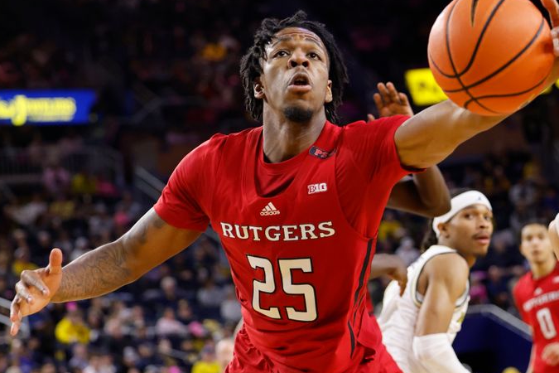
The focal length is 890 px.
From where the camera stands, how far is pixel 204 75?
19.7 metres

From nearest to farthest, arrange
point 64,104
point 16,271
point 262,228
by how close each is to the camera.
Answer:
point 262,228, point 16,271, point 64,104

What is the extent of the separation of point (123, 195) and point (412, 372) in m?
12.3

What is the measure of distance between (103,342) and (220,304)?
2.64 meters

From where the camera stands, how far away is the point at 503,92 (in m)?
2.98

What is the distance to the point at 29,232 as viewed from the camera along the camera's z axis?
1524cm

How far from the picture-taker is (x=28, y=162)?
57.8ft

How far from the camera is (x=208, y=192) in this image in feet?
12.9

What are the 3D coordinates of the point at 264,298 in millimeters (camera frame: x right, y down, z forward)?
(-62, 470, 3727)

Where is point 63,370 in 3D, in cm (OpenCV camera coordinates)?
(-276, 235, 1142)

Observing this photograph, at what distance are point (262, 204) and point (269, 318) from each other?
494 mm

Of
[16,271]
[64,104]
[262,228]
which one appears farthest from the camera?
[64,104]

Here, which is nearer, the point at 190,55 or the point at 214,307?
the point at 214,307

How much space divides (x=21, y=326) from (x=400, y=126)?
33.1ft

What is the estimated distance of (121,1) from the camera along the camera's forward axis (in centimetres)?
2114

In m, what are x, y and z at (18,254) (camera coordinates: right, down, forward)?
(-4.06, 1.06, 13.92)

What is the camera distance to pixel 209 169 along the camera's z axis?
13.0ft

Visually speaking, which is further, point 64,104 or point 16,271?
point 64,104

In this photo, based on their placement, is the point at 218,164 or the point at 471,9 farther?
the point at 218,164

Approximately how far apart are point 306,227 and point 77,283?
1233 millimetres

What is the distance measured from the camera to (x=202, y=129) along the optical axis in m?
19.0

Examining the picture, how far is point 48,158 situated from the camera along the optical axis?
17.5 metres

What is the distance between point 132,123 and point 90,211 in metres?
3.21
